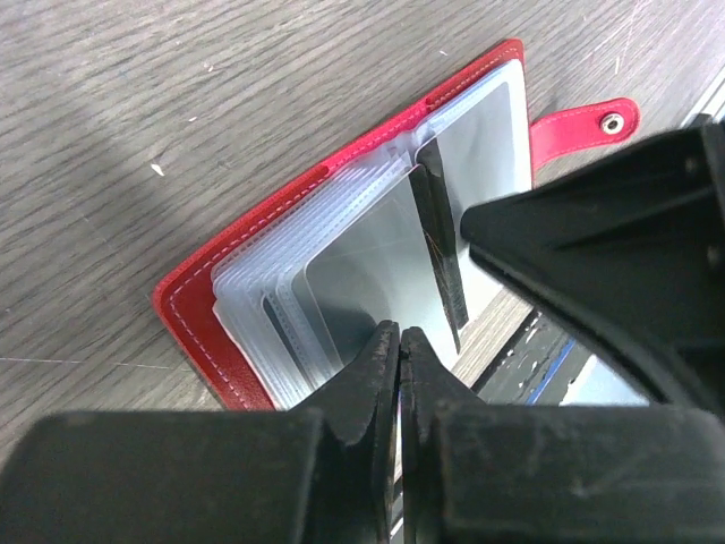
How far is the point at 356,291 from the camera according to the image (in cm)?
13.6

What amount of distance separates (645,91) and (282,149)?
0.275 meters

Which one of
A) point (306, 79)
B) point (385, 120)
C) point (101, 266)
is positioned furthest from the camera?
point (385, 120)

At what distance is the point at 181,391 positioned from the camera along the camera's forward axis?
5.12 inches

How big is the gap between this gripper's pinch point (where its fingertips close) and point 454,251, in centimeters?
4.2

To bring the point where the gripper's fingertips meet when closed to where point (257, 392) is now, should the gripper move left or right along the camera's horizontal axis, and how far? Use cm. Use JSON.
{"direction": "left", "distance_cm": 3.8}

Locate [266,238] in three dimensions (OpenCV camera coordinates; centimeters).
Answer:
(-2.3, -0.8, 12.4)

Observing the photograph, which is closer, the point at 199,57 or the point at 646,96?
the point at 199,57

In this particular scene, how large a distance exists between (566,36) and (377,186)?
141mm

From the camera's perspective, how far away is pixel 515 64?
6.78 inches

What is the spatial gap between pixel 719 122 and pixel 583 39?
0.403 feet

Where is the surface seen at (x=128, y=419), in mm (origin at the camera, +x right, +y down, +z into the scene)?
(-16, 10, 36)

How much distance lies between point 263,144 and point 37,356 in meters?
0.067

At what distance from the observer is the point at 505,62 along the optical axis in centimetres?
17.5

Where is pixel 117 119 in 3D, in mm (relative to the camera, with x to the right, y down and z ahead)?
(-48, -30, 101)

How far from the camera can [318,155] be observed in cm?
13.7

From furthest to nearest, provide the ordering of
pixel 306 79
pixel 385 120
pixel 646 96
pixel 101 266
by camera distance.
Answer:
pixel 646 96 → pixel 385 120 → pixel 306 79 → pixel 101 266

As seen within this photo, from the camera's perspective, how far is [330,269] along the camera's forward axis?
0.126 metres

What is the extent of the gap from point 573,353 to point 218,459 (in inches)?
13.42

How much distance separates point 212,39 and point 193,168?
2.8 centimetres

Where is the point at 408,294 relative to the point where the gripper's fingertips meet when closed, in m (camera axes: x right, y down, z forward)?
(0.004, -0.012, 0.007)

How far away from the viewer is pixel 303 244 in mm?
121

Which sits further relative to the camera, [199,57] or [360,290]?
[360,290]

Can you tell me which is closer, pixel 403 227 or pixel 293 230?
pixel 293 230

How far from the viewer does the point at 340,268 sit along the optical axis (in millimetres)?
128

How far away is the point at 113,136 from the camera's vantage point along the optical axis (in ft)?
0.333

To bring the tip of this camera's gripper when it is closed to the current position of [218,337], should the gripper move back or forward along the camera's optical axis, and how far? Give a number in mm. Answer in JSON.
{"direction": "back", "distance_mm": 27}
